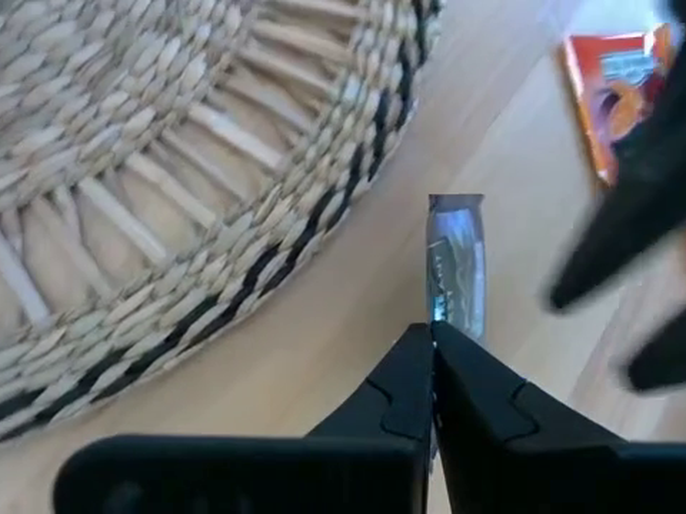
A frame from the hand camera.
Q: How far away does point (542, 349) sit from the point where this was shot?
[a] 9.5 cm
[b] 18.7 cm
[c] 4.9 cm
[d] 2.5 cm
A: b
Q: how far between point (163, 166) and point (428, 156)
[a] 9.4 cm
[b] 14.1 cm
A: a
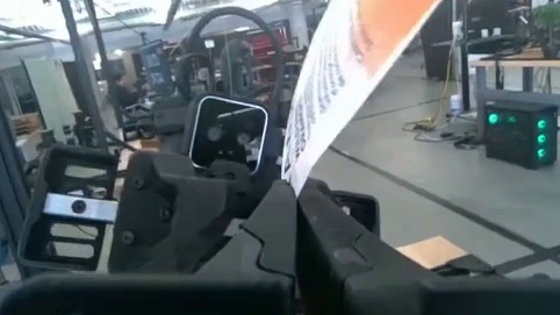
Q: How far away does point (72, 249) sit from the point where this was shot?
[a] 47.6 cm
[b] 29.5 cm
[c] 18.3 cm
A: c
Q: how far between point (72, 249) and point (35, 86)
[a] 260.2 cm
[b] 178.7 cm
[c] 378.7 cm
A: c
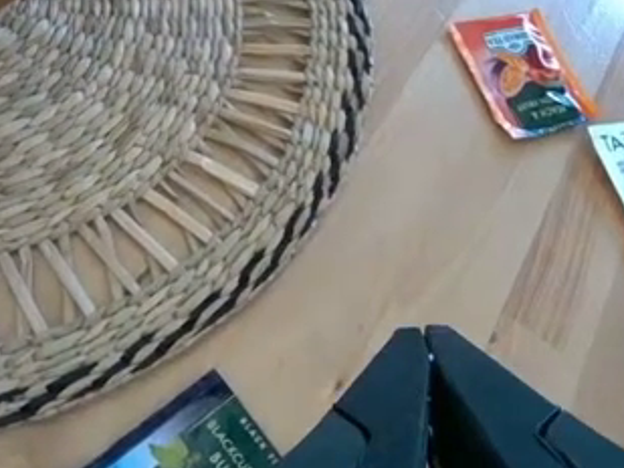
Q: How far away does point (144, 97) sit from the point where this was shot?
[a] 28.5 cm
[b] 86.2 cm
[c] 49.5 cm
[d] 150.0 cm
A: a
Q: how far between point (259, 65) and point (144, 97)
[a] 5.6 cm
[b] 11.9 cm
[c] 2.6 cm
A: a
